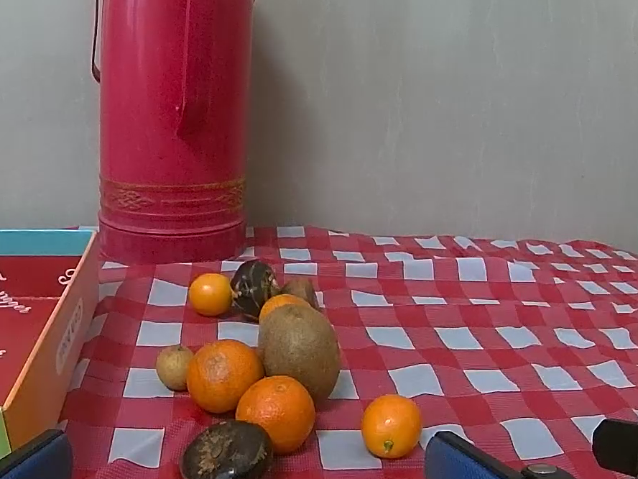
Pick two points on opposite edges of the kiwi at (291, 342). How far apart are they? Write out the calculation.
True size ≈ 4.8 cm
Opposite edges: (260, 326), (339, 367)
Apparent size = sqrt((339 - 260)^2 + (367 - 326)^2) = 89 px
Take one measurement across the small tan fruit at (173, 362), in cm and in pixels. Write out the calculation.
True size ≈ 2.6 cm
Opposite edges: (168, 389), (177, 345)
Apparent size = sqrt((177 - 168)^2 + (389 - 345)^2) = 45 px
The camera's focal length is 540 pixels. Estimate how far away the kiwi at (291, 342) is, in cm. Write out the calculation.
Depth = focal length * true size / apparent size = 540 * 4.8 / 89 = 29.1 cm
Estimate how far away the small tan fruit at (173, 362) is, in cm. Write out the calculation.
Depth = focal length * true size / apparent size = 540 * 2.6 / 45 = 31.2 cm
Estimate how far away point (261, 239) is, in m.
0.583
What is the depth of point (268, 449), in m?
0.230
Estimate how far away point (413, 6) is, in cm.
54.4
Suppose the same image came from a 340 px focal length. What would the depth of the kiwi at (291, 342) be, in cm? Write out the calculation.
Depth = focal length * true size / apparent size = 340 * 4.8 / 89 = 18.3 cm
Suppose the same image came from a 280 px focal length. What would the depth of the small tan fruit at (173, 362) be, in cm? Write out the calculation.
Depth = focal length * true size / apparent size = 280 * 2.6 / 45 = 16.2 cm
